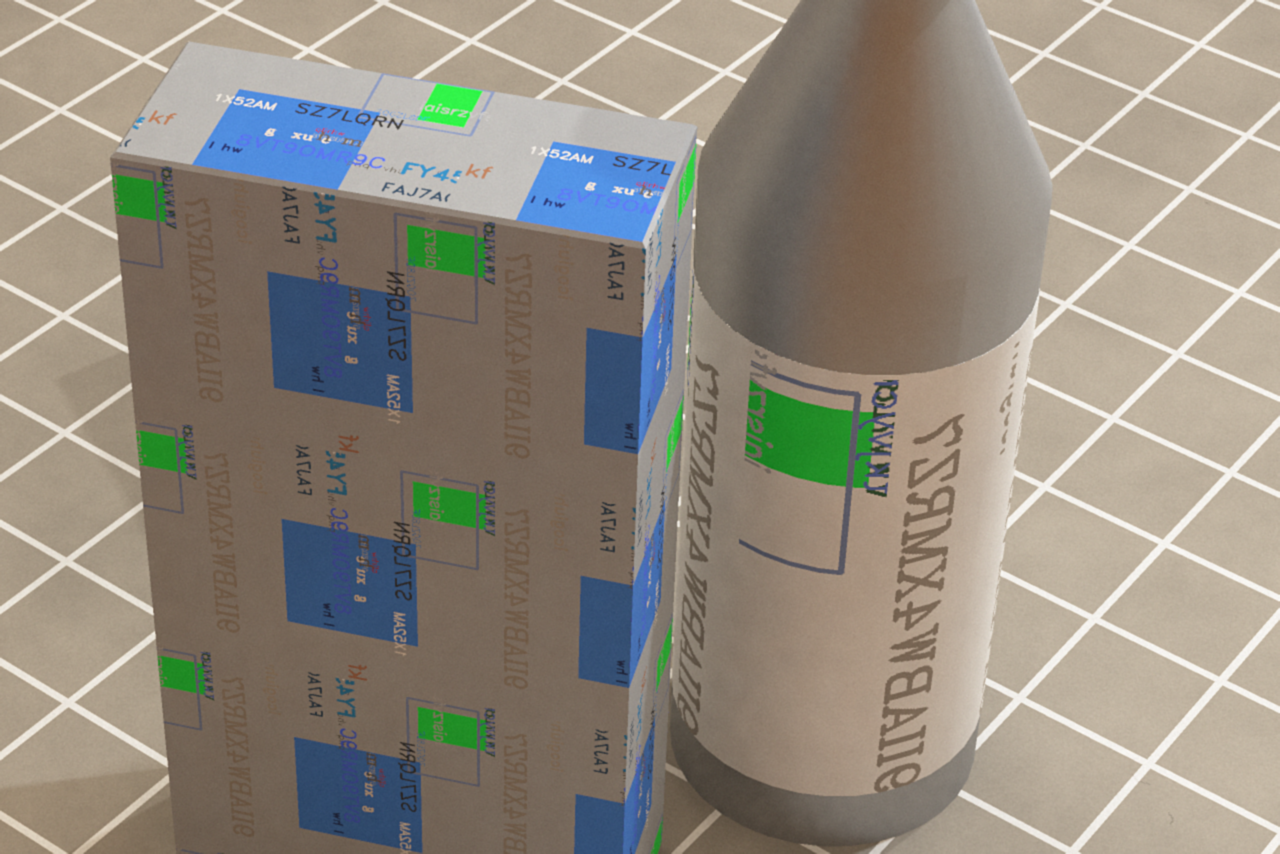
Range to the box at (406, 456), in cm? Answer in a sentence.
Looking through the camera, the box at (406, 456) is about 54.6 cm away.

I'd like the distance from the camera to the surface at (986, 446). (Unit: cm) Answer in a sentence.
Relative to the camera, the surface at (986, 446) sits at a depth of 59.0 cm.

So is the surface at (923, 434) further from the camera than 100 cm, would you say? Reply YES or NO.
NO

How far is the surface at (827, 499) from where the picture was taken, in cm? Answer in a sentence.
Seen from the camera, the surface at (827, 499) lies at a depth of 58.7 cm.

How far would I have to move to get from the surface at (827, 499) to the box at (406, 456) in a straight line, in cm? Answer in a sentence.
The estimated distance from the box at (406, 456) to the surface at (827, 499) is 8.6 cm.

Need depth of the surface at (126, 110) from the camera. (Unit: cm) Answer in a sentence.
In camera coordinates, the surface at (126, 110) has a depth of 84.4 cm.

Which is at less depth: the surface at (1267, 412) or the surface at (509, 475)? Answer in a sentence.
Checking the surface at (1267, 412) against the surface at (509, 475), the one with less depth is the surface at (509, 475).

